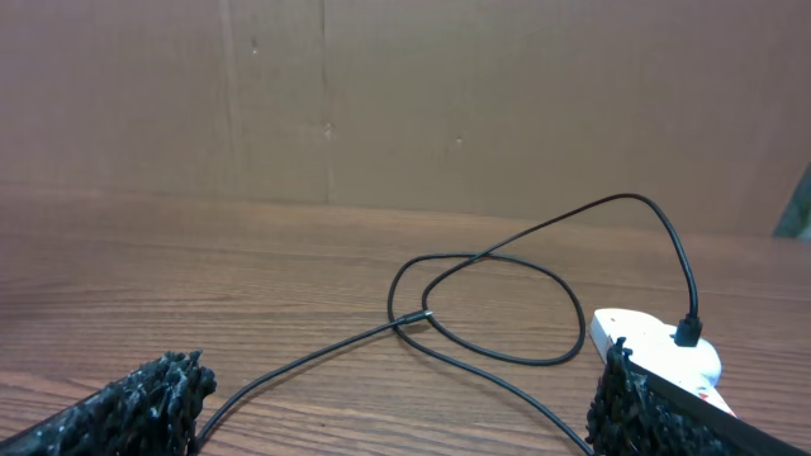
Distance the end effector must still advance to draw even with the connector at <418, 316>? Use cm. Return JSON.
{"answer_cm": 24.7}
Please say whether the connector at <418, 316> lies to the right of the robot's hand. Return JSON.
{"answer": true}
